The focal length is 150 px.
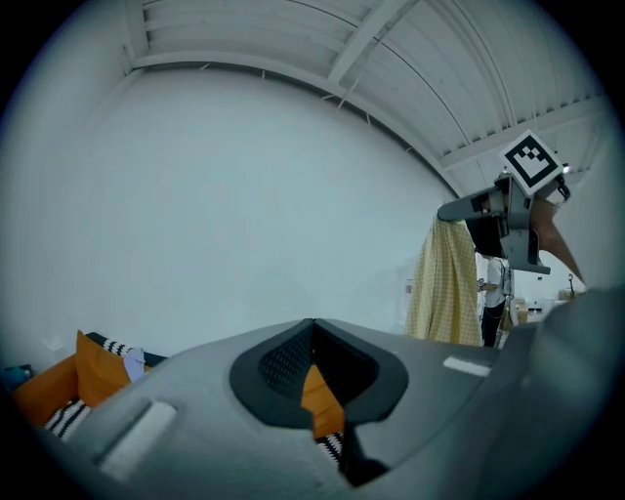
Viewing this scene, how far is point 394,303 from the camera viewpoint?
41.85 inches

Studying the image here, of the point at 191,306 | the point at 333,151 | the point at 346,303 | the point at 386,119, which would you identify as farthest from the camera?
the point at 386,119

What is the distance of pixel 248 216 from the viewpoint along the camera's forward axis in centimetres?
71.2

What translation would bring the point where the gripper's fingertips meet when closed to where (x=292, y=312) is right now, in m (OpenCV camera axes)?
(-0.109, 0.296, 0.639)

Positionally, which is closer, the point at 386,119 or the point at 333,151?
the point at 333,151

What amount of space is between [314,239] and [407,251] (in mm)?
924

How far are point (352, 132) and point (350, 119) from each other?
192 millimetres

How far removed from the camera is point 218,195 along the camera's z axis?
65.7cm

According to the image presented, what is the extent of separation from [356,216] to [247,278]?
793mm

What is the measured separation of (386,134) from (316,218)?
1.47m

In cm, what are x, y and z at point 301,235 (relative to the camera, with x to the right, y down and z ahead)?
(-5.6, -6.2, 81.4)

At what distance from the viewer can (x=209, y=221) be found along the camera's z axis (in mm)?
631

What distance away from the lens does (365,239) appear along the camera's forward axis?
999 millimetres

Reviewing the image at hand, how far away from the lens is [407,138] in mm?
1271

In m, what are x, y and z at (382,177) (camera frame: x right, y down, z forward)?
(0.630, -0.621, 1.166)

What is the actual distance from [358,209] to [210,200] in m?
0.92

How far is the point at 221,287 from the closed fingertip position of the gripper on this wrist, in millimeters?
689

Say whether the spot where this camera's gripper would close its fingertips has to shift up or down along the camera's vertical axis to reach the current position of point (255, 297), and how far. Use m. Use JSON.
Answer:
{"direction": "down", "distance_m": 0.197}

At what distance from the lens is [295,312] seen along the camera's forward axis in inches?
29.72

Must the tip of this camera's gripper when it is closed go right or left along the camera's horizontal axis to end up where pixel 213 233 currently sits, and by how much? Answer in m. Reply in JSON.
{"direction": "left", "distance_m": 0.480}

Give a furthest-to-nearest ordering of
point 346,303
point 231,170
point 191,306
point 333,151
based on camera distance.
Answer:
point 333,151
point 346,303
point 231,170
point 191,306

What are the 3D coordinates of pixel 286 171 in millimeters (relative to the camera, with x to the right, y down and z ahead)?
(-148, -453, 820)

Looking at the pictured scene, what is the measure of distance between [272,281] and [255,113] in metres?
1.11

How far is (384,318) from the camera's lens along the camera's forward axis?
1.01 m

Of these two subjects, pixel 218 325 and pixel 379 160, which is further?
pixel 379 160

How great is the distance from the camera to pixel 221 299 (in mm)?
617

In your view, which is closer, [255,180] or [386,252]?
[255,180]
